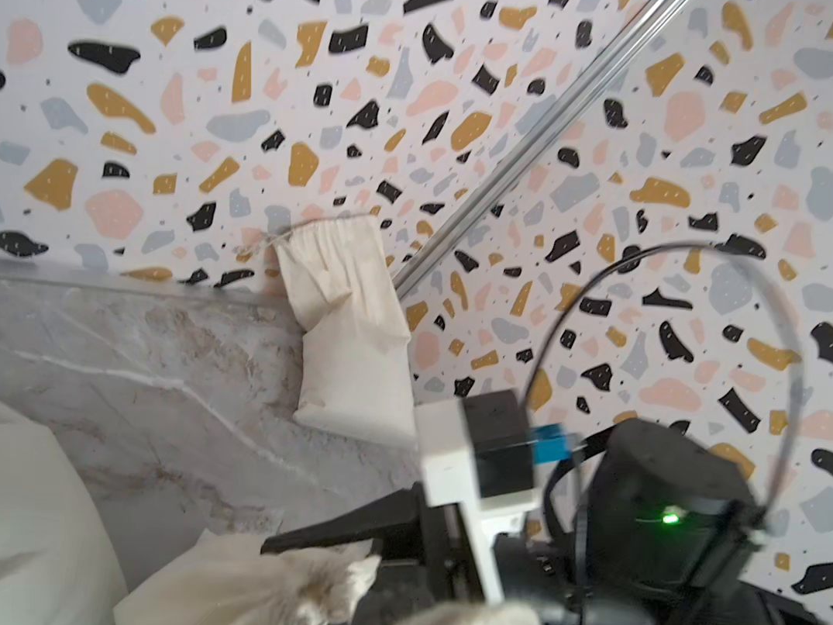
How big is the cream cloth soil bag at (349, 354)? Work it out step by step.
Real span ≈ 27.4 cm
Opposite edges: (335, 218), (359, 437)
Span in the image = √((359 − 335)² + (437 − 218)²) = 220 px
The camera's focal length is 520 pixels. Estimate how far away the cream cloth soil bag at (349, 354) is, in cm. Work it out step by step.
Distance = focal length × real span ÷ span in the image = 520 × 27.4 ÷ 220 = 64.8 cm
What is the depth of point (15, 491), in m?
0.29
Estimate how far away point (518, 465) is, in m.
0.19
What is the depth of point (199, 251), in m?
0.63
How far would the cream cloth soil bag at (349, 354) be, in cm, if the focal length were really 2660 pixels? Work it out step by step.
Distance = focal length × real span ÷ span in the image = 2660 × 27.4 ÷ 220 = 331.3 cm
